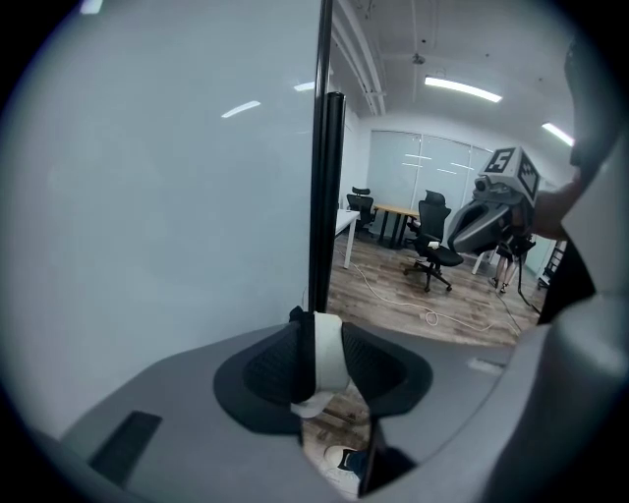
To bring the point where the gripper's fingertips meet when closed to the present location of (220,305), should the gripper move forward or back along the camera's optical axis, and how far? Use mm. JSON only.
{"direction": "back", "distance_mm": 40}

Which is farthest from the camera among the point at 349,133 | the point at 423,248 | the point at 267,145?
the point at 349,133

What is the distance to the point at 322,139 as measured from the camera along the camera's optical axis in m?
0.116

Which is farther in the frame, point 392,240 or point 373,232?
point 373,232

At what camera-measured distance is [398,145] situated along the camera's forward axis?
2596mm

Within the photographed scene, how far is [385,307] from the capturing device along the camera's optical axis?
138.3 cm

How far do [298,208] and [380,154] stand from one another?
376.4cm

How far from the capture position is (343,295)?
154.1 centimetres

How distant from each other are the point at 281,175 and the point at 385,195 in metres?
3.655

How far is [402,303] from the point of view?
143.8 centimetres

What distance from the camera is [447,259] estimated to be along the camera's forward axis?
1410 millimetres

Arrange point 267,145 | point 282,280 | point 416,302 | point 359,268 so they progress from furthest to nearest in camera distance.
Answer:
point 359,268 > point 416,302 > point 282,280 > point 267,145

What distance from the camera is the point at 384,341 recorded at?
0.209 ft

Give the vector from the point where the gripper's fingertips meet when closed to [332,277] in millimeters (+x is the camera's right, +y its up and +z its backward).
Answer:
(192, -268, -1706)

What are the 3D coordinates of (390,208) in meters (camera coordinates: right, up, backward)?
(1.415, 0.824, -2.607)

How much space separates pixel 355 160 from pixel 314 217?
3455mm

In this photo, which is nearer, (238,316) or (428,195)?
(238,316)

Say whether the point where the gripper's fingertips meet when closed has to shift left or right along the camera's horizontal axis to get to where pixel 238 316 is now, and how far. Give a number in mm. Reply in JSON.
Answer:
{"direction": "left", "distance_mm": 57}

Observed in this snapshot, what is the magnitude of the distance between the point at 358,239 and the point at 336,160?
9.924 ft

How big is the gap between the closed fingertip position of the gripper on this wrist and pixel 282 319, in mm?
50

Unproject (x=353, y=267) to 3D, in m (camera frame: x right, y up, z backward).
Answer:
(0.518, -0.226, -2.050)

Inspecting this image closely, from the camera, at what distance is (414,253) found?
8.421 feet

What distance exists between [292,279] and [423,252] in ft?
6.728

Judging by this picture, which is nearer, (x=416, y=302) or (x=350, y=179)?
(x=416, y=302)

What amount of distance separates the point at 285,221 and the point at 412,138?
394.2 cm

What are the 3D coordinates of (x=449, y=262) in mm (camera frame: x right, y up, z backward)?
(1547, -129, -1384)

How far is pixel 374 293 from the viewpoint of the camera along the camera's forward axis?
1584mm
